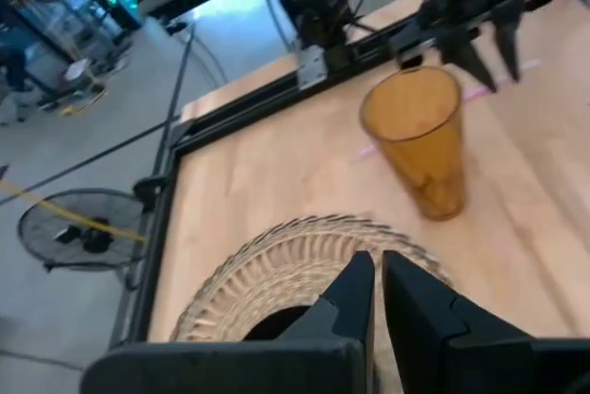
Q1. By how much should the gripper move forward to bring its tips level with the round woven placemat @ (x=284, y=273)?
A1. 292 mm.

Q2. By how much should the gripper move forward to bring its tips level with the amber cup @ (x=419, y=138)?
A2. 195 mm.

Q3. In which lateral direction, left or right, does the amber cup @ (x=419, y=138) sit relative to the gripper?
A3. Right.

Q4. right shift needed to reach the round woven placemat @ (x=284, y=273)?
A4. No.

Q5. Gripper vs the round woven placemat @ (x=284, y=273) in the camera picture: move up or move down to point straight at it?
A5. Down.

